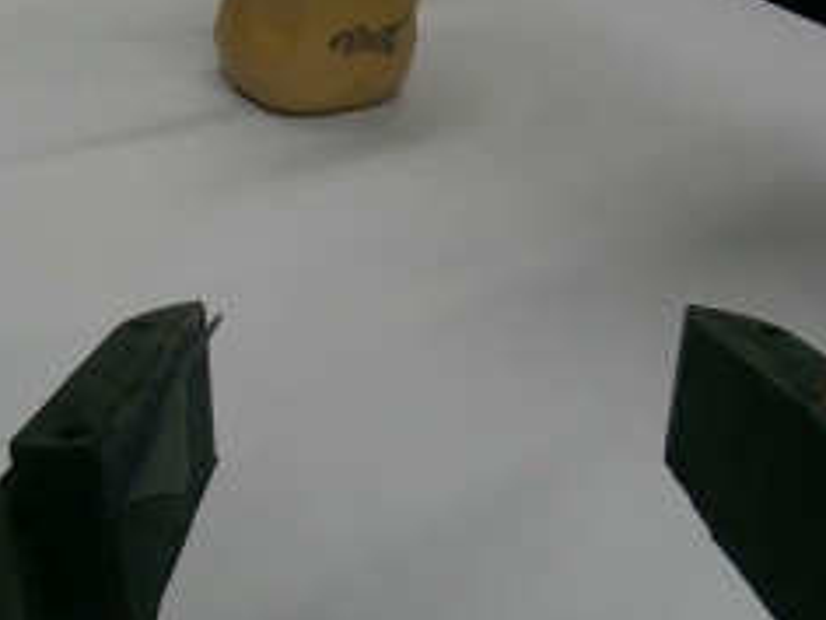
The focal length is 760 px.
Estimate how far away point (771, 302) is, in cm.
27.6
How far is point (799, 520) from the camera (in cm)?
7.7
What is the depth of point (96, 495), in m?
0.070
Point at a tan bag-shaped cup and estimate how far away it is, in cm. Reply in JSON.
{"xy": [320, 29], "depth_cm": 29.0}
